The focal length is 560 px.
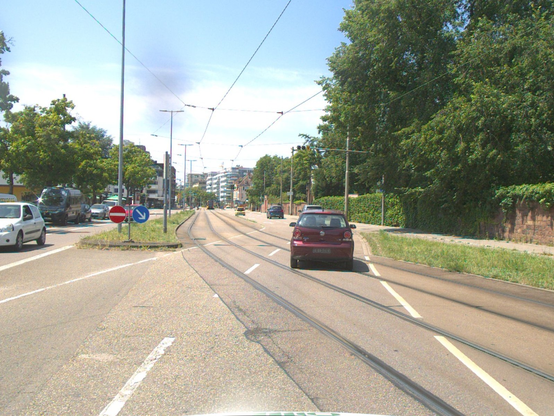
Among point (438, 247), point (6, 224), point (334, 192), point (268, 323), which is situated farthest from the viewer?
point (334, 192)

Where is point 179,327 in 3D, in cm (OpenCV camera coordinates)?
(-122, 143, 701)

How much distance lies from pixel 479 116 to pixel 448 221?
23.1ft

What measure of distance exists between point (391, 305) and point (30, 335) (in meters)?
5.34

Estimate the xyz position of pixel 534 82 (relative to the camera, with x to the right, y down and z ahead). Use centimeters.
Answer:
(1250, -579, 2736)

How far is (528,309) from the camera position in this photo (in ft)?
28.9

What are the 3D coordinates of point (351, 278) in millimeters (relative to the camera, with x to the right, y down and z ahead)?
(1611, 1446, 12045)

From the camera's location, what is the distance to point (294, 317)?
7713mm

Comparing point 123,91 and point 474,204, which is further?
point 474,204

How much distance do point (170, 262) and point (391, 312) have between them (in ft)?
26.0

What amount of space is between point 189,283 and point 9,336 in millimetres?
4845

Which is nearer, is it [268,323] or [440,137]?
[268,323]

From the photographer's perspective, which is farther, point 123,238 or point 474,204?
point 474,204

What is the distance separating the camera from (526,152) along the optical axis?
86.1 feet

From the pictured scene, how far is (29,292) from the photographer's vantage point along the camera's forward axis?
920 centimetres

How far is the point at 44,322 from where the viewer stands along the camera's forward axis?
7032mm

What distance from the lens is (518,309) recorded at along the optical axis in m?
8.92

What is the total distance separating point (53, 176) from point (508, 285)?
138 feet

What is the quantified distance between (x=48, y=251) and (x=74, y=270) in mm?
4874

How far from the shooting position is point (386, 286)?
36.0ft

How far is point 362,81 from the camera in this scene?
111 ft

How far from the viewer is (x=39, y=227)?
18.5 metres

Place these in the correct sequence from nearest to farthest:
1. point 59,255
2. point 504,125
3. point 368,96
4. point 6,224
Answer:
point 59,255, point 6,224, point 504,125, point 368,96
